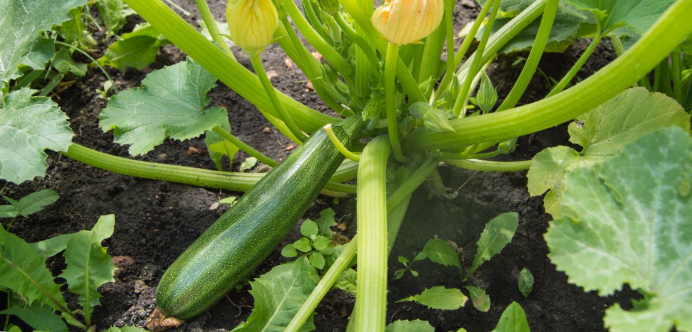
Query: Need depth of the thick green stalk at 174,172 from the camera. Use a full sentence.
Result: The distance between the lens and the thick green stalk at 174,172 is 73.6 centimetres.
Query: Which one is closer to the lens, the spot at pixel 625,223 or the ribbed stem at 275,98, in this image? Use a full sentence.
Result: Of the ribbed stem at 275,98 and the spot at pixel 625,223, the one nearer the lens is the spot at pixel 625,223.
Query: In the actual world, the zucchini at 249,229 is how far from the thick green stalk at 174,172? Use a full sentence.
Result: From the zucchini at 249,229 to the thick green stalk at 174,172 it is 12.8 centimetres.
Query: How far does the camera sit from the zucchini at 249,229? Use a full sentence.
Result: The range from the camera to the zucchini at 249,229 is 64.2 centimetres.
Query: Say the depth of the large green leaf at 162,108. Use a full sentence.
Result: The photo places the large green leaf at 162,108 at a depth of 70.5 centimetres.
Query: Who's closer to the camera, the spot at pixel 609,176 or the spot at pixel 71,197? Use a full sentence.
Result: Of the spot at pixel 609,176 and the spot at pixel 71,197, the camera is closer to the spot at pixel 609,176.
